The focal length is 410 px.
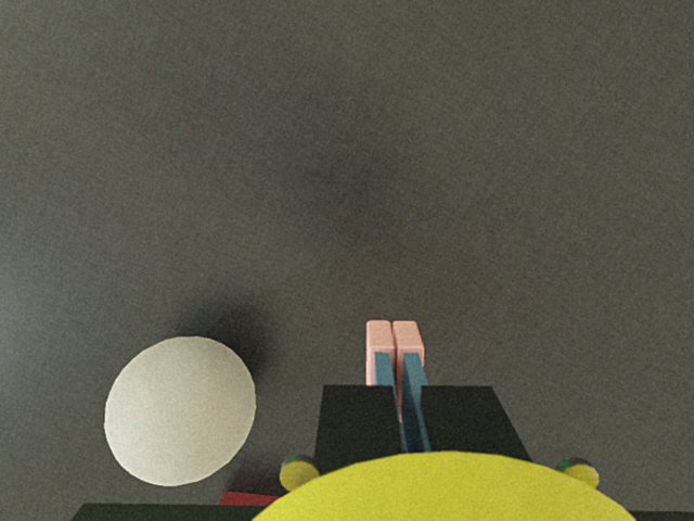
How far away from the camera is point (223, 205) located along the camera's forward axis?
203 mm

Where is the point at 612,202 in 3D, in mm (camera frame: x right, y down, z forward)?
(132, -29, 202)

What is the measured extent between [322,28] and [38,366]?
0.769ft

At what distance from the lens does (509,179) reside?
19.9 centimetres

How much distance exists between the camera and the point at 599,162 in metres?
0.197

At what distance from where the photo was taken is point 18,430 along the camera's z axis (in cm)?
24.1

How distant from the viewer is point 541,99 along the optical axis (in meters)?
0.189

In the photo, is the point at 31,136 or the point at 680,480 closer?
the point at 31,136

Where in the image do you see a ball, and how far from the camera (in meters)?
(180, 410), 0.167 meters

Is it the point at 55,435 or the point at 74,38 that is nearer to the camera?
the point at 74,38

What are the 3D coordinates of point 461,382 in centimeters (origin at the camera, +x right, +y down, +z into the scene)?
(6.5, 6.9, 23.1)

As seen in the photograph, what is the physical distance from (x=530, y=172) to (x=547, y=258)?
0.046 meters

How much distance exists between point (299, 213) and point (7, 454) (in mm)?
233

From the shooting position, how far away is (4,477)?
0.251 metres

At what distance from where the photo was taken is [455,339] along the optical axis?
0.224 m

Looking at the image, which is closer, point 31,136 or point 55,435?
point 31,136

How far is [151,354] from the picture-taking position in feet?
0.600

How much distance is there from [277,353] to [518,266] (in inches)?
5.42
